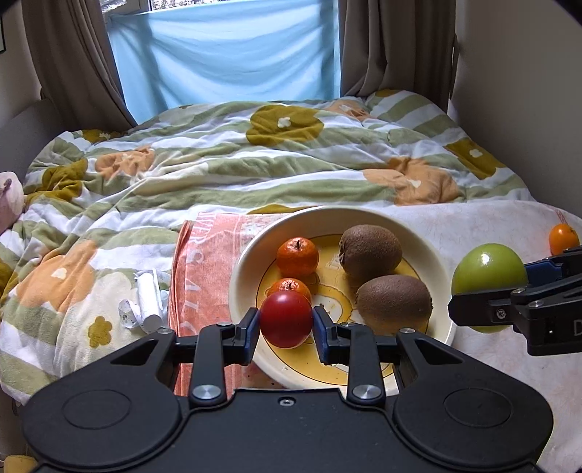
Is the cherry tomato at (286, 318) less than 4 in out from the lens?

no

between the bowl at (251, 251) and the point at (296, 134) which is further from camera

the point at (296, 134)

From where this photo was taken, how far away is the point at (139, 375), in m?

0.063 m

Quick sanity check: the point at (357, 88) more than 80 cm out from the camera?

yes

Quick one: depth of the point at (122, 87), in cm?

105.7 cm

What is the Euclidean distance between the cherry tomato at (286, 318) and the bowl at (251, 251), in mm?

126 mm

